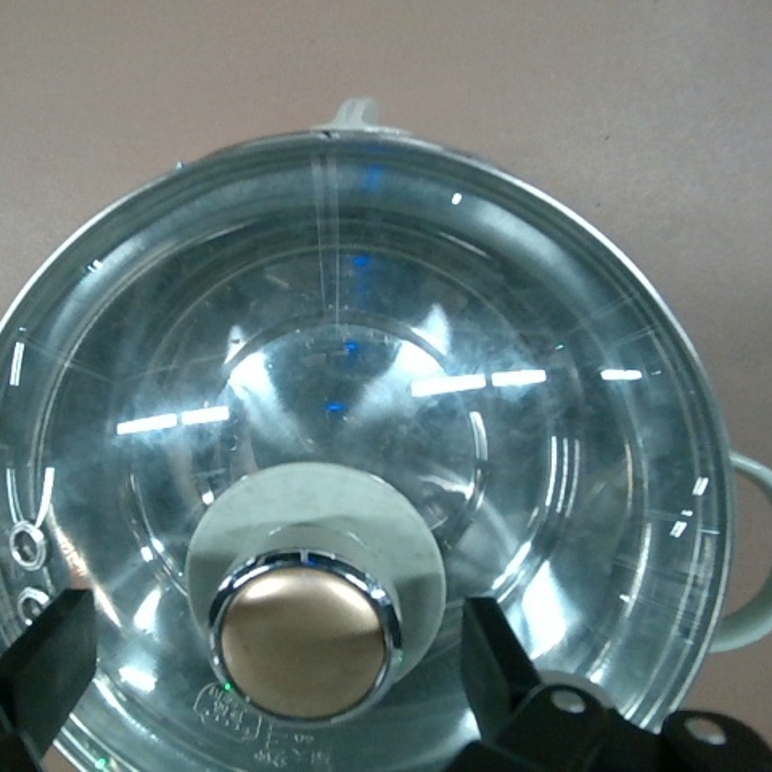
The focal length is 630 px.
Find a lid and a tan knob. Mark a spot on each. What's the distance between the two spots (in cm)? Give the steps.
Lid: at (369, 304), depth ≈ 19.8 cm
Tan knob: at (304, 647), depth ≈ 13.6 cm
Gap across the image ≈ 8.6 cm
Depth gap = 19.8 - 13.6 = 6.2 cm
Total distance = √(gap across the image² + depth gap²) = √(8.6² + 6.2²) = 10.6 cm
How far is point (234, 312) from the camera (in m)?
0.20
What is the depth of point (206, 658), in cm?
20.0
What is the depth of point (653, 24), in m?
0.28
